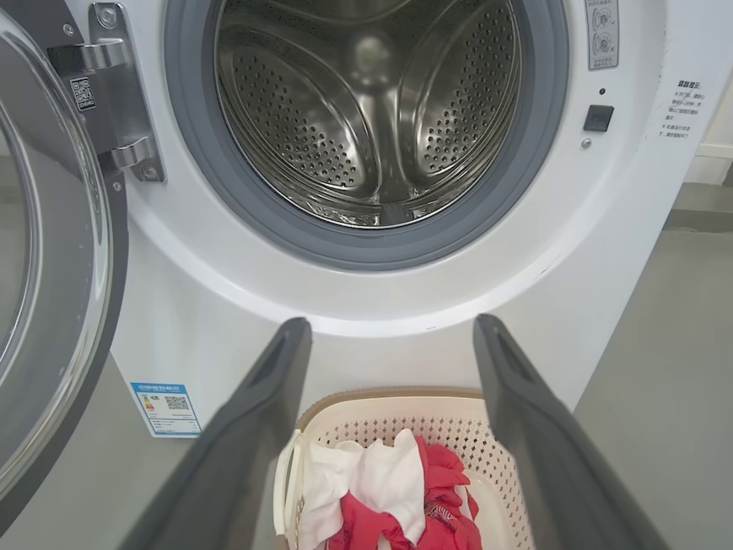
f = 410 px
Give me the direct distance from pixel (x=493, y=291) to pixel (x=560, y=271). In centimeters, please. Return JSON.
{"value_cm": 8.5}

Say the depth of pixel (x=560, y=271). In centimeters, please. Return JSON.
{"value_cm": 48.7}

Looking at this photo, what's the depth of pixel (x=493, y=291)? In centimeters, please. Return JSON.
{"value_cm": 51.5}

